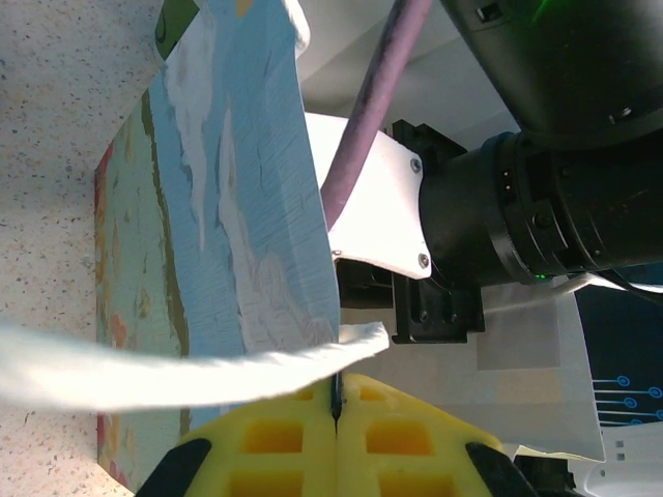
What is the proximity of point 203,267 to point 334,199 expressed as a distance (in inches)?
2.15

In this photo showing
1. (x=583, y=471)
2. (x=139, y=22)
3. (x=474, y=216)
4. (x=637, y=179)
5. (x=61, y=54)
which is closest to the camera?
(x=637, y=179)

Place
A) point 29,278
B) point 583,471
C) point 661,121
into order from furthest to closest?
point 583,471 > point 29,278 > point 661,121

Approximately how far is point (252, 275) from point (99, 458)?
235 mm

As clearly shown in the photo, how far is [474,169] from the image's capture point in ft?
0.483

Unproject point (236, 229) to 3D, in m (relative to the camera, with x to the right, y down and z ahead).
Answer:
(-0.028, -0.005, 0.118)

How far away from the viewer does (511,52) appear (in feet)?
0.294

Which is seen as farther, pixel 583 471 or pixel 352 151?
pixel 583 471

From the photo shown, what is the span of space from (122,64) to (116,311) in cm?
22.3

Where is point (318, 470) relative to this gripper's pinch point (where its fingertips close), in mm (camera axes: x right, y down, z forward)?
(-3, -3, -38)

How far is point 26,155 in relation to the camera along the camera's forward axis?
11.00 inches

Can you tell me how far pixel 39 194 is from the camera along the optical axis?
27.9cm

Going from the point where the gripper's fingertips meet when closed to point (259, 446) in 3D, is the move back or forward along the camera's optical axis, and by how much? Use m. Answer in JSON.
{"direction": "back", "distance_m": 0.023}

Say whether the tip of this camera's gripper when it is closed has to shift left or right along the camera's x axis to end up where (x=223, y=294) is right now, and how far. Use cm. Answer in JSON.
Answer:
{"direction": "left", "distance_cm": 3.5}

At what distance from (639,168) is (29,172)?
1.121 feet

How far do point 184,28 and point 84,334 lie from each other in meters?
0.239

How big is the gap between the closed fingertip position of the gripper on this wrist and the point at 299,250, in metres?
0.035

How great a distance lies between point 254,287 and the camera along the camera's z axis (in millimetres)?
111

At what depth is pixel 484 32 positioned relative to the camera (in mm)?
88

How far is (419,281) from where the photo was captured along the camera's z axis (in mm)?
162

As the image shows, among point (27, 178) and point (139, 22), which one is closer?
point (27, 178)

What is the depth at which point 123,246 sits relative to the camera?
0.224 m

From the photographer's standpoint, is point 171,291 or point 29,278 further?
point 29,278

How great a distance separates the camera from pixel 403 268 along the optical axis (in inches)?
5.95

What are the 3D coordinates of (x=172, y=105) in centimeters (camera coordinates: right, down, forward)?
(-6.1, -5.4, 15.3)

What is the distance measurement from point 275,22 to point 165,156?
0.087 meters

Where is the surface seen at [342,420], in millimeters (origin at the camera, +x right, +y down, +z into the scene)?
(2, 29, 68)
